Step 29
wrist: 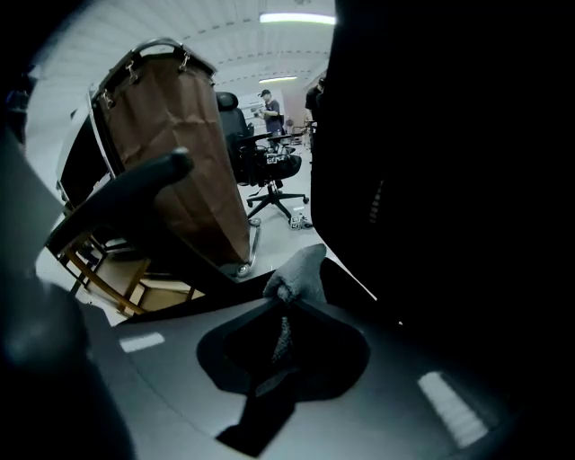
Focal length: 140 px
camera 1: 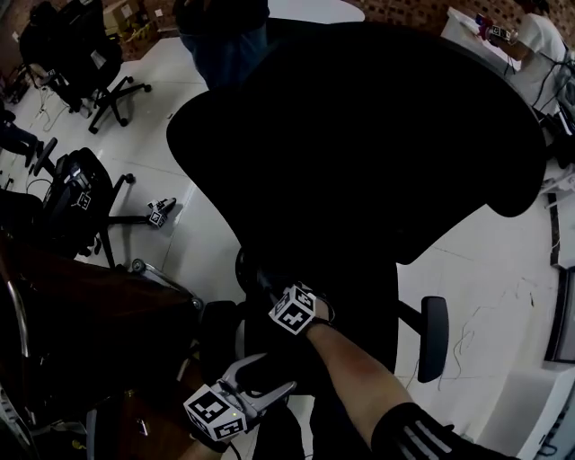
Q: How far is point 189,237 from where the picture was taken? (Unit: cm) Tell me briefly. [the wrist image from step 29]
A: Maybe 49.9 centimetres.
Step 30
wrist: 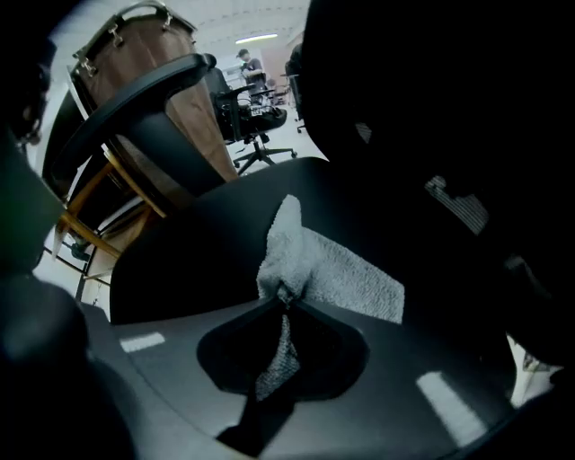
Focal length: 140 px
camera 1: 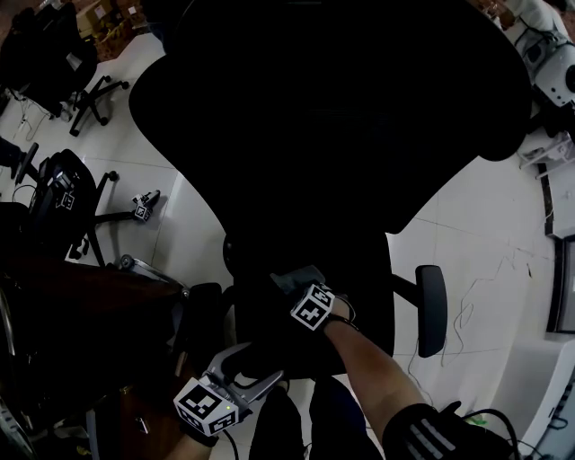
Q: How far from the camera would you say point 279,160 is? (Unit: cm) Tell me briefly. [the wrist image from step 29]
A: Estimated at 86.4 centimetres.
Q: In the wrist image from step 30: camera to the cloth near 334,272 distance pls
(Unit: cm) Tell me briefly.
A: Approximately 12.3 centimetres.
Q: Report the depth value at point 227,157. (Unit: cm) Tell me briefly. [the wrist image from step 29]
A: The depth is 56.1 centimetres.
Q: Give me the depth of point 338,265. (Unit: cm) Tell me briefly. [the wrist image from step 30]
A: Its depth is about 12.6 centimetres.
